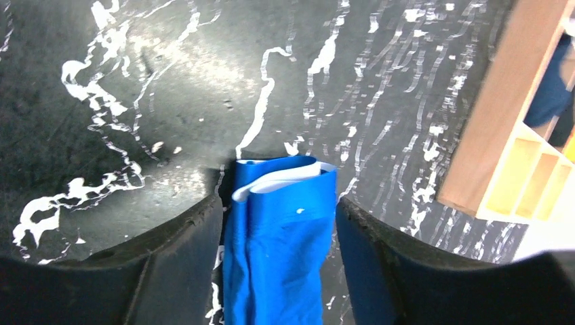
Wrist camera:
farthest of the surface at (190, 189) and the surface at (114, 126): the surface at (190, 189)
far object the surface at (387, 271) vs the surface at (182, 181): the surface at (182, 181)
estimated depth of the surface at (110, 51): 139 mm
